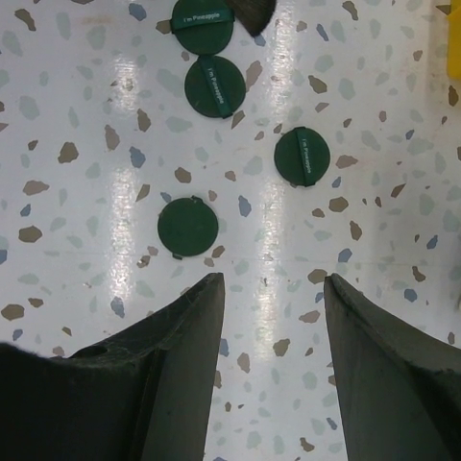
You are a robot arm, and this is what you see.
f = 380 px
How far forward until the jaws are level with the dark green round disc at (186, 221), in inches? Digits only. -> 5.6
Fingertips to the thin dark brush, what's the distance, in inches? Digits only. -> 10.7
How far to the left or right of where the gripper is pointing is the dark green round disc at (186, 221), in inches? Digits only. Positive means left. -> 3.1
